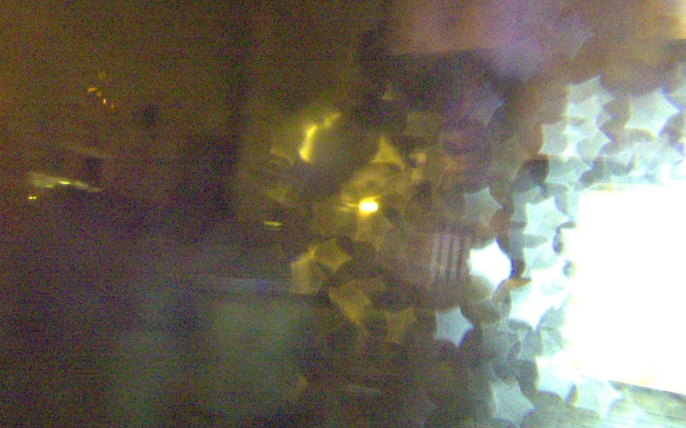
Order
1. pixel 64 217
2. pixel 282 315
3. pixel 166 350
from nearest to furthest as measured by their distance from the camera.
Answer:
pixel 166 350 < pixel 282 315 < pixel 64 217

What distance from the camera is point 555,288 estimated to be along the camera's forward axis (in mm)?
9697

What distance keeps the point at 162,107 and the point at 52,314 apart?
11363 mm

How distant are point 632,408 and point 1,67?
10751mm

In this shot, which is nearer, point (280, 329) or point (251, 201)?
point (280, 329)

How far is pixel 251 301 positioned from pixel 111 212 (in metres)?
5.14

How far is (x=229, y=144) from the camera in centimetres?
1544

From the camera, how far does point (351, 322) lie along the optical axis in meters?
14.9

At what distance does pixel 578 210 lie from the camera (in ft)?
31.9

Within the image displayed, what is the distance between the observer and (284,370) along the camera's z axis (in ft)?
16.6

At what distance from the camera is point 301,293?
5.17m

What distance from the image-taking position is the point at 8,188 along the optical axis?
1030 cm

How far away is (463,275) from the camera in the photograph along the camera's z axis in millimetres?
3811

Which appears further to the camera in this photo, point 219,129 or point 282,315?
point 219,129

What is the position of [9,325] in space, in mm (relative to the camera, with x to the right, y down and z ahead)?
(-1620, 523, 3036)

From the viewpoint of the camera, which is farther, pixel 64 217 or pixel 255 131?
pixel 255 131

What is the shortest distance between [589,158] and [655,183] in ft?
3.49

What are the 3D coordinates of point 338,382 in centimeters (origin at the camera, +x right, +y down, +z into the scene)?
(-5, 190, 734)

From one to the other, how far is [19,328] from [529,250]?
8276 mm

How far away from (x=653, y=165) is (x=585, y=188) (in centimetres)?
96

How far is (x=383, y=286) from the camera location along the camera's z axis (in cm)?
1653

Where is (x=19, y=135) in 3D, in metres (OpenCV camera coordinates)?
(-5.55, -1.28, 11.03)

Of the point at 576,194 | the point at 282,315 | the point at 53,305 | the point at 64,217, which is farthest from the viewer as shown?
the point at 576,194
